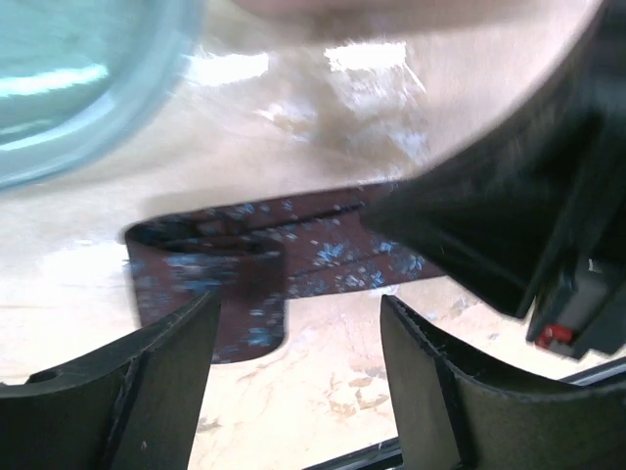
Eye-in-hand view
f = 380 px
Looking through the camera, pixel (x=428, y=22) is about 8.9 in away.
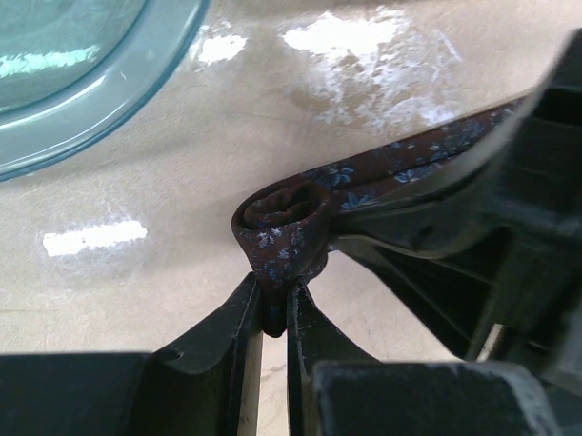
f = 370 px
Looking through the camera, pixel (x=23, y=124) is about 3.8 in away.
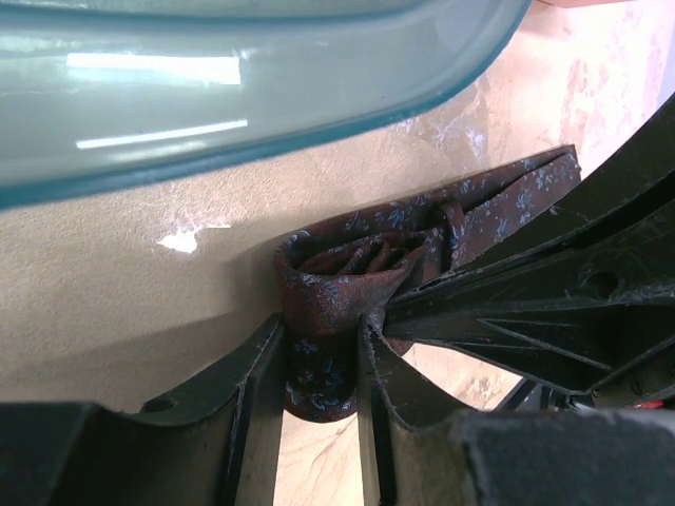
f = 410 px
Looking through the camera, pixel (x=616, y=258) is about 4.4 in away.
